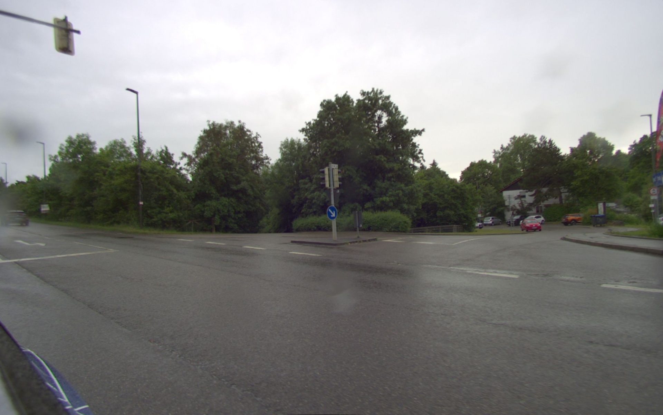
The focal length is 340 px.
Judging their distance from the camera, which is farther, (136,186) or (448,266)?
(136,186)

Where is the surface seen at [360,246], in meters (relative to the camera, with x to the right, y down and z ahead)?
(1.39, 1.57, 13.95)

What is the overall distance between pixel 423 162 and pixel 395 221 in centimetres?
954

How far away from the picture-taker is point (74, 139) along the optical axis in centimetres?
3376

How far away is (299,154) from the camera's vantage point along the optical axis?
128ft

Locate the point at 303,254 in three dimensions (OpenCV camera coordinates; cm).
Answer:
(-83, 164, 1213)

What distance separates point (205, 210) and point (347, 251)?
19.1 m

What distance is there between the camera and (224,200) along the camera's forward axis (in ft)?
96.7

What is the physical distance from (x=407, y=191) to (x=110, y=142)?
101ft

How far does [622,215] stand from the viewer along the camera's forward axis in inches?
1701

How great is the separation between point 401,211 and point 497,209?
4500 cm

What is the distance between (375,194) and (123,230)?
20087 millimetres

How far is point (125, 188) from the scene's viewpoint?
25.1 m

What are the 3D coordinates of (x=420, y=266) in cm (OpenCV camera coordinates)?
(256, 158, 937)

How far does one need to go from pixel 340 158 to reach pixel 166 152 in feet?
51.3

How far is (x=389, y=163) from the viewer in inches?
1257

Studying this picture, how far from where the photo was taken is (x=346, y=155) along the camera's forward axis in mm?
31500

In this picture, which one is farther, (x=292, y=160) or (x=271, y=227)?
(x=271, y=227)

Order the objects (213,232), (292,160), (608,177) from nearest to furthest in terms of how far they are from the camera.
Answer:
(213,232) < (292,160) < (608,177)

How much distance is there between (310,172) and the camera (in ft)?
112

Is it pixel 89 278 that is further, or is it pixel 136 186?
pixel 136 186

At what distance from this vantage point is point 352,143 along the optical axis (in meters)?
30.4

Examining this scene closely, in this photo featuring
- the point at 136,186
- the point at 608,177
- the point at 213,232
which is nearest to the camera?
the point at 136,186
